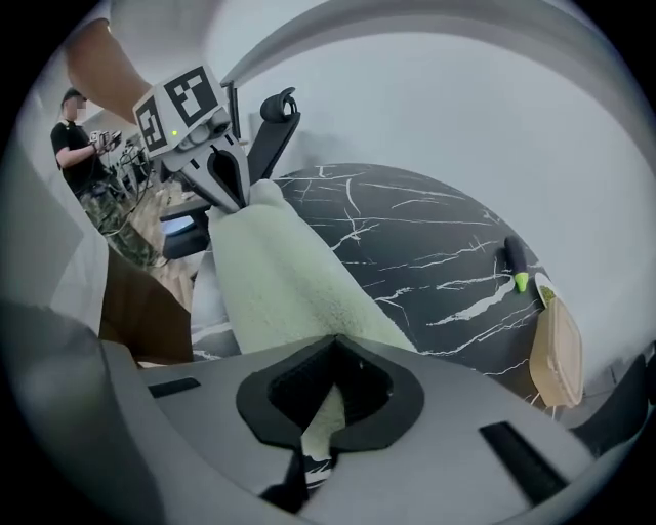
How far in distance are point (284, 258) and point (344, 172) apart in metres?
0.380

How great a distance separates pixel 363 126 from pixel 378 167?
0.347 m

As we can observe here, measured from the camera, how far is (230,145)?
0.161 metres

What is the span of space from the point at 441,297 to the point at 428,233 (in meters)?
0.131

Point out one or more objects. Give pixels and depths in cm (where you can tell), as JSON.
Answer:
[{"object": "person", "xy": [76, 145]}, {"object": "towel", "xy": [282, 276], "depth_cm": 13.5}]

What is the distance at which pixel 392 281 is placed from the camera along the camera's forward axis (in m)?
0.173

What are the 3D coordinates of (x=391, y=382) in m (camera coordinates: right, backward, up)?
(0.024, -0.054, -0.052)

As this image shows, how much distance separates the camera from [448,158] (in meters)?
0.443

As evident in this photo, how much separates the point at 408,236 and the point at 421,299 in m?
0.114

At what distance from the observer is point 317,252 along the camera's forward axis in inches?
5.82

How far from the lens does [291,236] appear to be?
0.512ft

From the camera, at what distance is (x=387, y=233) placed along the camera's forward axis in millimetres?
232

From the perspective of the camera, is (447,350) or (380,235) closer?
(447,350)

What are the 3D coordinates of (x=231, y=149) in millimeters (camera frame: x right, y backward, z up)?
(-146, -165, 159)

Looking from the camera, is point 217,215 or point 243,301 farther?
point 217,215

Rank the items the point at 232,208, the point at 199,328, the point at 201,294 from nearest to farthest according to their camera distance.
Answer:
1. the point at 199,328
2. the point at 201,294
3. the point at 232,208

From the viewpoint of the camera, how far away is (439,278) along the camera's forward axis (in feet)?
0.588

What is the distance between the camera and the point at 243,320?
0.119 m
